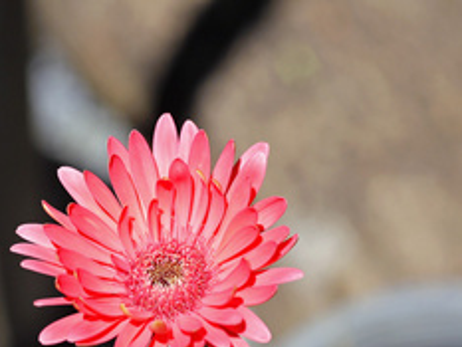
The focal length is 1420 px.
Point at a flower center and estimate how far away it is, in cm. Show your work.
Position in the image: (169, 278)
Edge pixels: (129, 296), (207, 260)
Apparent size = sqrt((207 - 129)^2 + (296 - 260)^2) = 86 px
Physical size: about 2.7 cm
Distance = focal length * physical size / apparent size = 1420 * 2.7 / 86 = 44.6 cm
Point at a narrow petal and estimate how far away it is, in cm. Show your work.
Position in the image: (141, 167)
Edge pixels: (135, 131), (147, 205)
Apparent size = sqrt((147 - 135)^2 + (205 - 131)^2) = 75 px
Physical size: about 2.3 cm
Distance = focal length * physical size / apparent size = 1420 * 2.3 / 75 = 43.5 cm
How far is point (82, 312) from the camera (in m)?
0.425
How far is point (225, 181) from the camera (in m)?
0.428
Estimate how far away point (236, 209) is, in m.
0.432
